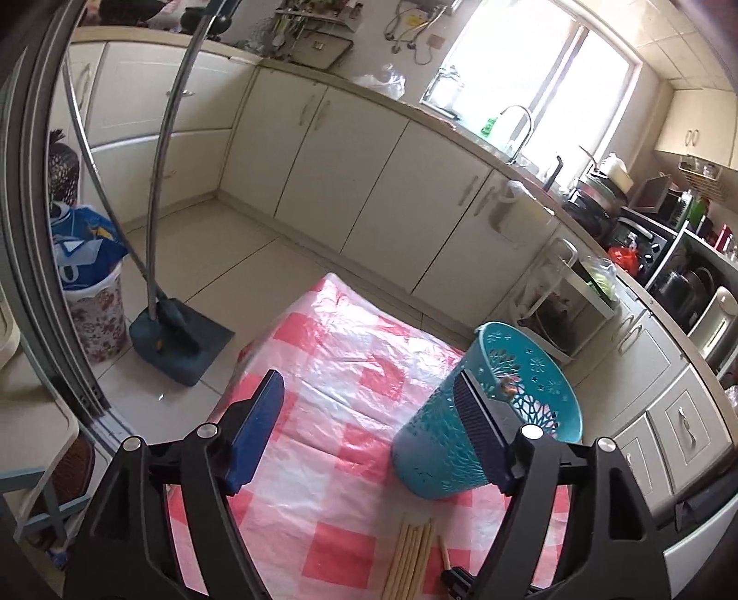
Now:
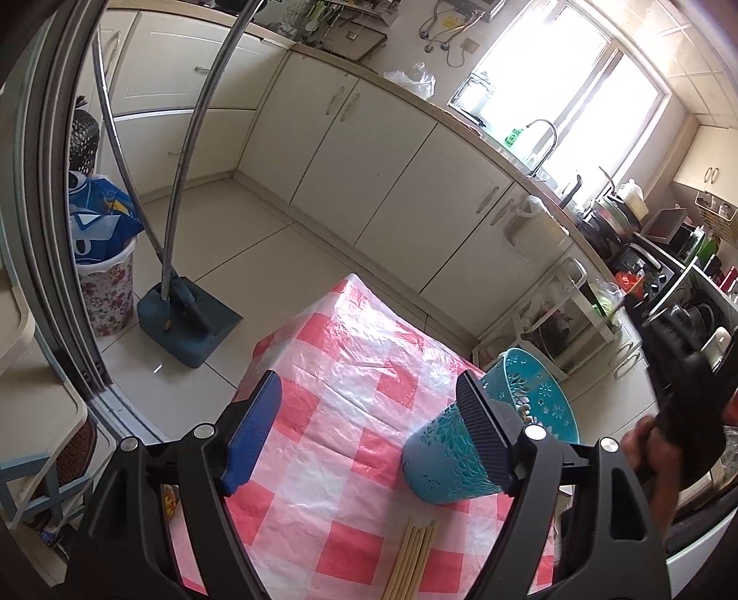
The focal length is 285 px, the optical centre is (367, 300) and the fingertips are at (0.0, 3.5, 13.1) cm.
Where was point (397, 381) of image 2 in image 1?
[382, 374]
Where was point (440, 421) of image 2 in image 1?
[425, 408]
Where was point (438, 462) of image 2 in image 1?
[426, 453]
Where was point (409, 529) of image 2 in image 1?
[405, 527]
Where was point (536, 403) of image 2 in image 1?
[529, 381]
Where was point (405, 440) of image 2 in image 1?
[394, 433]
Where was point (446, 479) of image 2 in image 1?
[437, 470]
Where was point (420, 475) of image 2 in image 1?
[411, 468]
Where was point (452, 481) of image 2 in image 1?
[443, 472]
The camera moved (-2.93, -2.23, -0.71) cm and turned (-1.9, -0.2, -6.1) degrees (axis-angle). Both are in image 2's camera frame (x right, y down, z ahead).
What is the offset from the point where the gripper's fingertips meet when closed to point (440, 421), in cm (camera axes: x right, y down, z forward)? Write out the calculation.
In image 1: (425, 408)
Lens distortion: too large to triangulate
Estimated depth ≈ 25.8 cm
Right of the camera ≈ 7.3 cm
Down from the camera ≈ 12.0 cm
From the fingertips = (right, down, depth) - fingertips = (7.3, 12.0, 25.8) - (0.0, 3.5, 13.1) = (7.3, 8.5, 12.7) cm
If I closed now, would that point be between the fingertips? no
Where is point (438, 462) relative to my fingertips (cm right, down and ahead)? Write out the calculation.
In image 1: (426, 453)
Lens distortion: too large to triangulate
Estimated depth ≈ 23.2 cm
Right of the camera ≈ 6.7 cm
Down from the camera ≈ 15.3 cm
From the fingertips = (right, down, depth) - fingertips = (6.7, 15.3, 23.2) - (0.0, 3.5, 13.1) = (6.7, 11.8, 10.1) cm
If I closed now, would that point be between the fingertips? no
